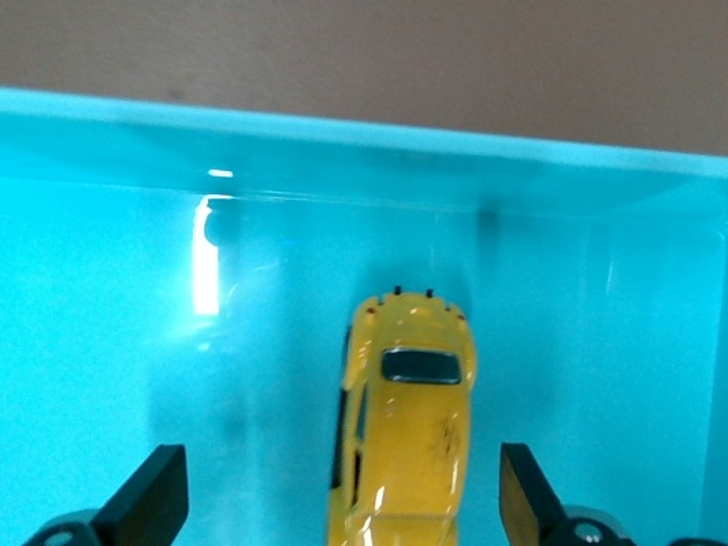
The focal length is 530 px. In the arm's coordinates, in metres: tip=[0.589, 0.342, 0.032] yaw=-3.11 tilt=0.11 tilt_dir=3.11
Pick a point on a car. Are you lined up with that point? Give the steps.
Car: at (401, 446)
Going straight down, the gripper lands at: (344, 454)
Gap right in the picture: about 0.016 m
Gap up in the picture: about 0.006 m
Picture right, in the arm's axes = (cos(yaw), sin(yaw)) = (cos(-3.11), sin(-3.11)) = (-1.000, -0.032)
Picture up, in the arm's axes = (-sin(yaw), cos(yaw)) = (0.032, -1.000)
Move = gap right * picture right + gap up * picture up = 0.016 * (-1.000, -0.032) + 0.006 * (0.032, -1.000) = (-0.016, -0.007) m
New position = tip + move = (0.589, 0.342) + (-0.016, -0.007) = (0.573, 0.335) m
Length of the move = sqrt((-0.016)^2 + (-0.007)^2) = 0.017 m
Lined up (within 0.02 m)? 0.017 < 0.02, so yes
